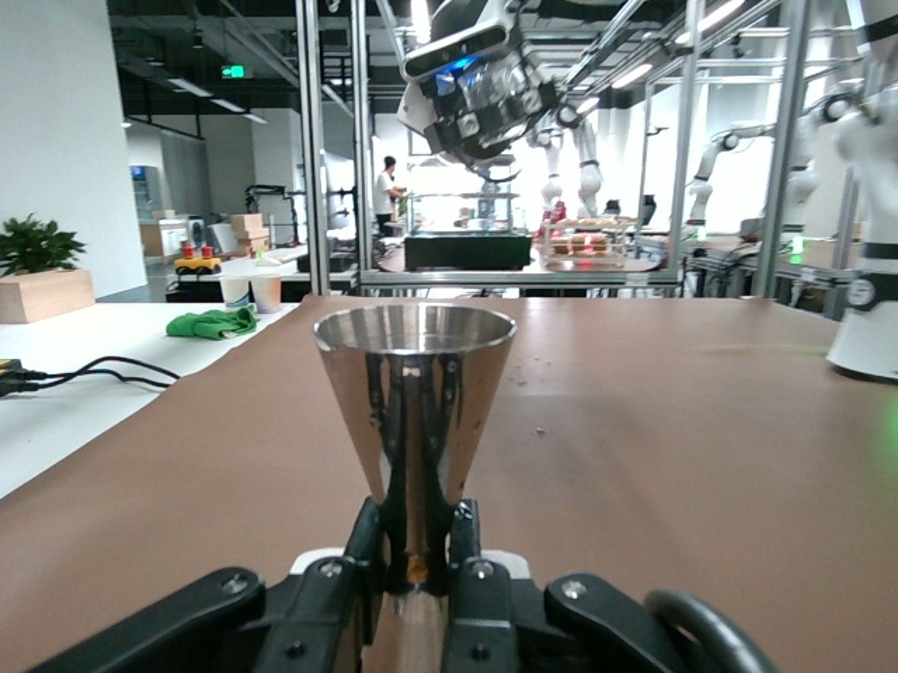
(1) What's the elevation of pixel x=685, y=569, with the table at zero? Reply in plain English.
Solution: Relative to the table, the height of pixel x=685, y=569 is 0.0 centimetres.
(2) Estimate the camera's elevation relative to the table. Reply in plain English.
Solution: The lens's height over the table is 23.8 centimetres.
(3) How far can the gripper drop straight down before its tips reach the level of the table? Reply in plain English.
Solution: The tool tip's height over the table is 13.8 centimetres.
